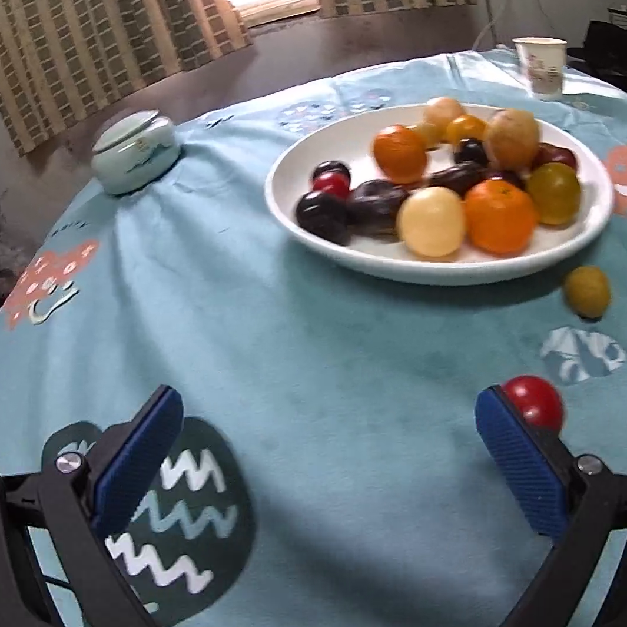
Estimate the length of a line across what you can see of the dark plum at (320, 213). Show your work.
Physical size: about 3.3 cm
Opposite edges: (296, 204), (348, 224)
Apparent size = sqrt((348 - 296)^2 + (224 - 204)^2) = 56 px
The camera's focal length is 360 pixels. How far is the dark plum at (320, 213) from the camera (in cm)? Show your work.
Depth = focal length * physical size / apparent size = 360 * 3.3 / 56 = 21.2 cm
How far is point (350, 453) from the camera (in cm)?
14.3
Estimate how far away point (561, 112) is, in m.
0.328
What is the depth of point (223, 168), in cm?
38.8
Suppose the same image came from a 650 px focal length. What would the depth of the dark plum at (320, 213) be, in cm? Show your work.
Depth = focal length * physical size / apparent size = 650 * 3.3 / 56 = 38.3 cm
